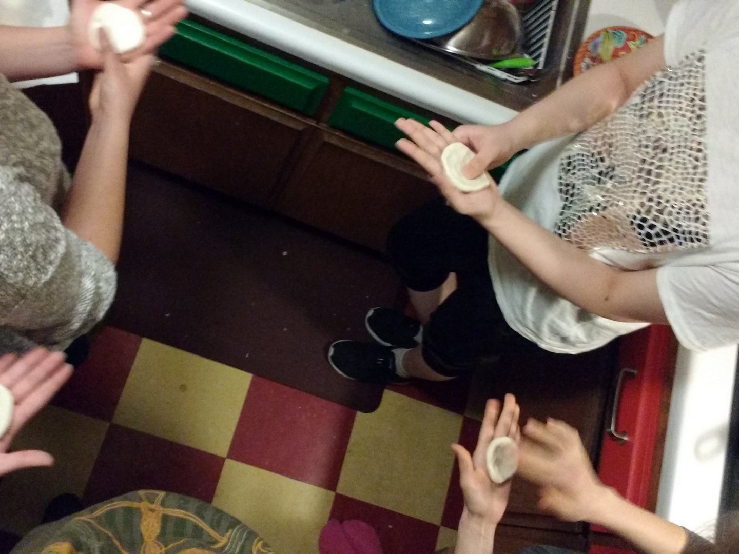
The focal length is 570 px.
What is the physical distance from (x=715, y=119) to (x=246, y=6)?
617mm

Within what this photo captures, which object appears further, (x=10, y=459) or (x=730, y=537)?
(x=730, y=537)

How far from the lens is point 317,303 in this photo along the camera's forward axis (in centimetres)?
138

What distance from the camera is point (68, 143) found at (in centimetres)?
121

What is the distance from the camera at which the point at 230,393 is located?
127 cm

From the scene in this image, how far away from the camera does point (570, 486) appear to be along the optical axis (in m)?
0.72

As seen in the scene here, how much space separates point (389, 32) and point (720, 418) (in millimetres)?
732

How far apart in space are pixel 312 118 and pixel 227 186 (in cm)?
38

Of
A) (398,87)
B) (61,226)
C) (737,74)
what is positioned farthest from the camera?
(398,87)

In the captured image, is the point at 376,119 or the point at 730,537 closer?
the point at 730,537

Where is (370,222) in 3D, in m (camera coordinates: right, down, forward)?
(0.00, -0.12, 1.27)

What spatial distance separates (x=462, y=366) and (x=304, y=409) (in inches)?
17.0

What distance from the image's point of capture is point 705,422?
0.80 m

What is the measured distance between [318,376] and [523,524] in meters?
0.53

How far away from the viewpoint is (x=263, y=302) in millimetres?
1344

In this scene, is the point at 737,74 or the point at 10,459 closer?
the point at 10,459

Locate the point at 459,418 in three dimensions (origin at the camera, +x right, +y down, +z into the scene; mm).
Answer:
(216, 344, 1398)

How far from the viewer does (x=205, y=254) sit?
1344mm

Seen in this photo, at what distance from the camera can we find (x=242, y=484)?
1.23 metres

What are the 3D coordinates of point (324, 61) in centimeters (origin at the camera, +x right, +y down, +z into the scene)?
(-7, -32, 84)

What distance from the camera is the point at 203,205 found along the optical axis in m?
1.37

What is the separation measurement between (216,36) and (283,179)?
1.27 feet

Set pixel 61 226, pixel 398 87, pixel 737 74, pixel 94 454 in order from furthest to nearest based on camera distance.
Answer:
1. pixel 94 454
2. pixel 398 87
3. pixel 737 74
4. pixel 61 226
